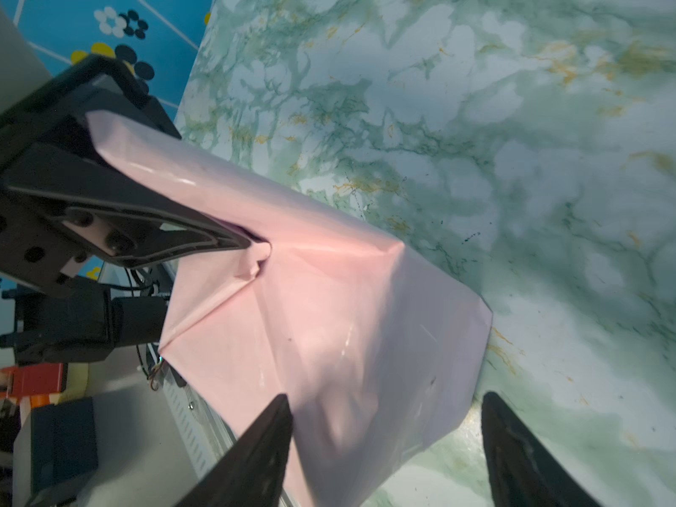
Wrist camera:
<question>Would you say the spot at (212, 33) or the bench seen at (571, 220) is farther from the camera? Answer in JSON.</question>
<answer>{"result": "spot at (212, 33)"}</answer>
<question>From this vantage point, how far off is the paper seen at (329, 307)? Give it in cm. Answer in JSON.</question>
<answer>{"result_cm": 10.5}</answer>
<question>closer to camera: the spot at (59, 407) or the spot at (385, 45)? Answer in JSON.</question>
<answer>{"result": "spot at (385, 45)"}</answer>
<question>how far away is the spot at (590, 460) from the camera in this shot
Give it in cm. Answer in JSON.</question>
<answer>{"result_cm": 14.0}</answer>
<question>The spot at (221, 325) further away than the spot at (365, 463)? Answer in JSON.</question>
<answer>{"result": true}</answer>
